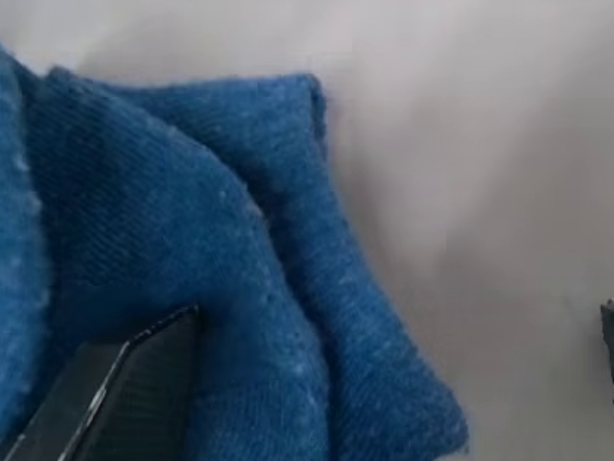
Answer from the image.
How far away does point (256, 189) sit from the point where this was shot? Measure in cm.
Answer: 10.3 cm
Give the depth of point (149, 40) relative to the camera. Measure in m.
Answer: 0.146 m
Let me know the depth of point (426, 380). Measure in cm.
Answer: 9.2 cm
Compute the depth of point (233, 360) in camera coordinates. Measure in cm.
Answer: 9.3 cm
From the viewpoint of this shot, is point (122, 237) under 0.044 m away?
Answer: no
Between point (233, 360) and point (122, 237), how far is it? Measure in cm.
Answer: 2.7 cm
